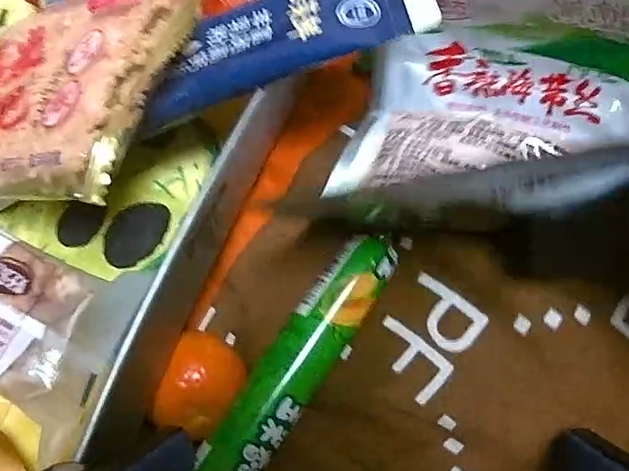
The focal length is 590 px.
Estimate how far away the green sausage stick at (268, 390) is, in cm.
15.9
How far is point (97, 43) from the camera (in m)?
0.152
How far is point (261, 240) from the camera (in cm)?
18.3
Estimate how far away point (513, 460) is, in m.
0.145
